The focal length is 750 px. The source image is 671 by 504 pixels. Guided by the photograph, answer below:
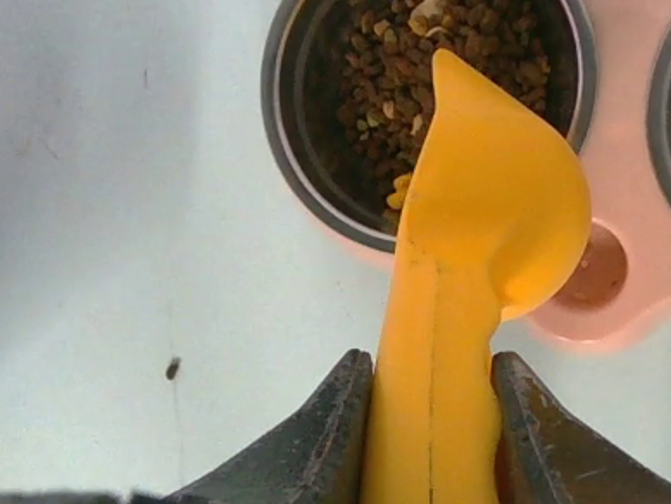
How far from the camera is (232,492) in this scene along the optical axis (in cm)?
8.1

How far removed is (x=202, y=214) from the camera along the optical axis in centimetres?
38.3

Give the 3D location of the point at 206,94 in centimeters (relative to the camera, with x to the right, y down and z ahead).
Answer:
(-6.2, -7.7, 37.9)

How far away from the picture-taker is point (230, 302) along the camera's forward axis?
0.380 m

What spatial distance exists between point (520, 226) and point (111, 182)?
0.930 ft

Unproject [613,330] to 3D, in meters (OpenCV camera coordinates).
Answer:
(0.103, 0.029, 0.265)

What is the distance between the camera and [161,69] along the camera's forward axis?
388 mm

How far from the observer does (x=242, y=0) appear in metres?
0.371

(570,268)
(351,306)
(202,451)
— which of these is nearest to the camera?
(570,268)

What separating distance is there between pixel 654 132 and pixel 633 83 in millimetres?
19

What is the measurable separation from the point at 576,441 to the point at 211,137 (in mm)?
312

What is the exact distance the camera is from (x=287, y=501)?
78 millimetres

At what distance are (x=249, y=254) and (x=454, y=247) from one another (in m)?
0.228

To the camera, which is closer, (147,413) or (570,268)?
(570,268)

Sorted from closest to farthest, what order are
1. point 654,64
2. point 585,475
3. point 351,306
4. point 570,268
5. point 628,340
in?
1. point 585,475
2. point 570,268
3. point 654,64
4. point 628,340
5. point 351,306

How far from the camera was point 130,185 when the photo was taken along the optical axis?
0.397 m

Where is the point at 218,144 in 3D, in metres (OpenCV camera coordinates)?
(-0.056, -0.053, 0.378)

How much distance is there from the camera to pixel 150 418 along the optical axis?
1.308ft

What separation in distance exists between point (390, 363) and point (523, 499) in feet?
0.140

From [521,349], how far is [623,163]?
0.104 meters

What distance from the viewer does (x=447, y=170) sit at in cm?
16.9

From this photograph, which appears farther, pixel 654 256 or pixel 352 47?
pixel 352 47

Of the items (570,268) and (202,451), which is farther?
(202,451)
